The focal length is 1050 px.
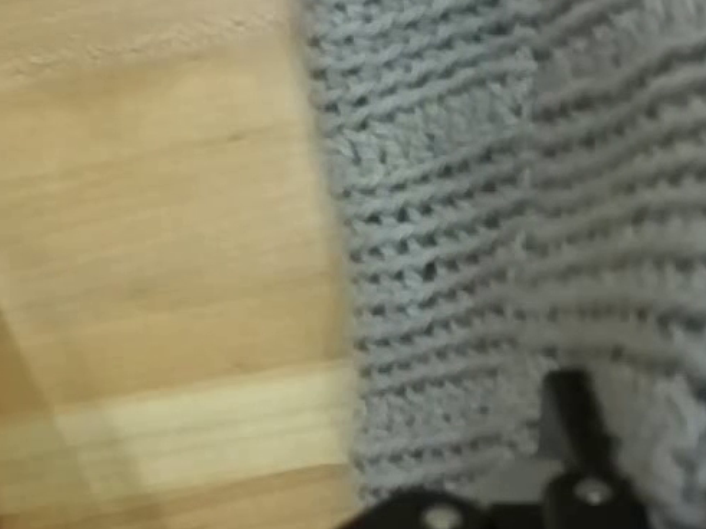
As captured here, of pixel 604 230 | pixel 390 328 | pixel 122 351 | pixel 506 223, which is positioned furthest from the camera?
pixel 122 351

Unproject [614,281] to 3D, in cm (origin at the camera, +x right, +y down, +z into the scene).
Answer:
(4.0, 0.3, 15.8)

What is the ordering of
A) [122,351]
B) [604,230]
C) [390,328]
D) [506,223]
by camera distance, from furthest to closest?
[122,351]
[390,328]
[506,223]
[604,230]

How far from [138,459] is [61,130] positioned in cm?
8.4

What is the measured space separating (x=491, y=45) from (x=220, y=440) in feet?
0.39

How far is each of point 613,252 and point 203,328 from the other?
12.9 centimetres

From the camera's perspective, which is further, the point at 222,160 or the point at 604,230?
the point at 222,160

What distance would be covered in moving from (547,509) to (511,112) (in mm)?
121

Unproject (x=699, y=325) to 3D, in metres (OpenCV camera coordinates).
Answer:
(0.047, 0.008, 0.139)

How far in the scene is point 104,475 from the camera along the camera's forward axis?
0.899 feet

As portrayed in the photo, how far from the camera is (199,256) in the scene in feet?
0.85

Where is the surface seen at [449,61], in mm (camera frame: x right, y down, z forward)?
(21, -44, 229)

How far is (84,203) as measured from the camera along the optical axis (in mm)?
261

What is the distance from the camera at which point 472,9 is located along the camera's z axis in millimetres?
224

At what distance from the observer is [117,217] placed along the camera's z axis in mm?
260

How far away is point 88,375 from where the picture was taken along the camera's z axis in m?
0.27

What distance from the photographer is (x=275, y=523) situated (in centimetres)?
27.2

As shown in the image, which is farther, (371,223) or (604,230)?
(371,223)

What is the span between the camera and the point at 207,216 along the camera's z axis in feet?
0.85

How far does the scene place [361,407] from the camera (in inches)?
9.99

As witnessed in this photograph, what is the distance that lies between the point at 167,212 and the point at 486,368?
0.09 meters

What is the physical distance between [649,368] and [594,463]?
0.058 feet
